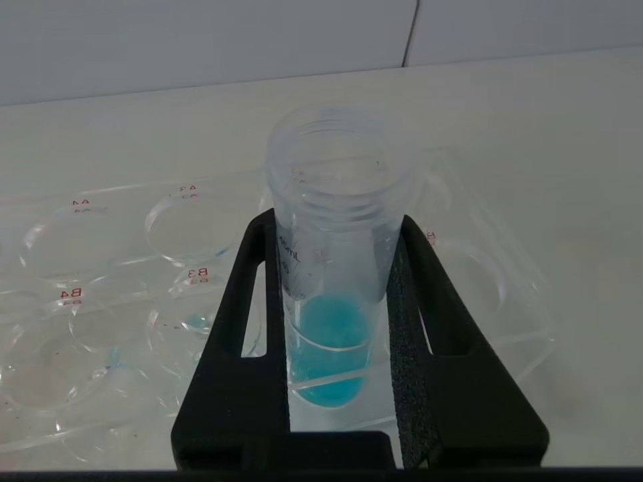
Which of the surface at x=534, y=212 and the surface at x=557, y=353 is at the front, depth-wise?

the surface at x=557, y=353

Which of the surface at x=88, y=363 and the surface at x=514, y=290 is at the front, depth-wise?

the surface at x=88, y=363

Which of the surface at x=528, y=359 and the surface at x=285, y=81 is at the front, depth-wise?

the surface at x=528, y=359

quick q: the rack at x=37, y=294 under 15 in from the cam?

yep

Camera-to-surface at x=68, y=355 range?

7.3 in

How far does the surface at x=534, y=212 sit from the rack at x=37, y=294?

11.1 in

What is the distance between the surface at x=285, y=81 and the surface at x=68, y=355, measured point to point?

9.4 in

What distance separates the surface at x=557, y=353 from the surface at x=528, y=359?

0.7 in

